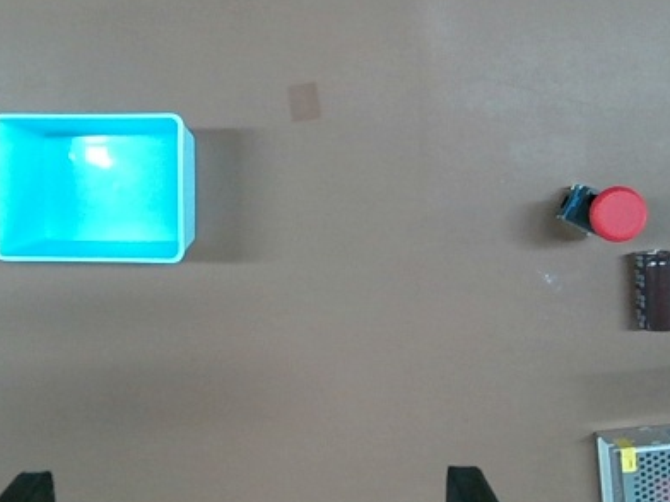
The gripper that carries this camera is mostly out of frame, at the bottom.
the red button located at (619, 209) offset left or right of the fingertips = 9.1 in right
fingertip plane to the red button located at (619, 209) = 11.5 in
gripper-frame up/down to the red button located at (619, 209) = 2.1 in up
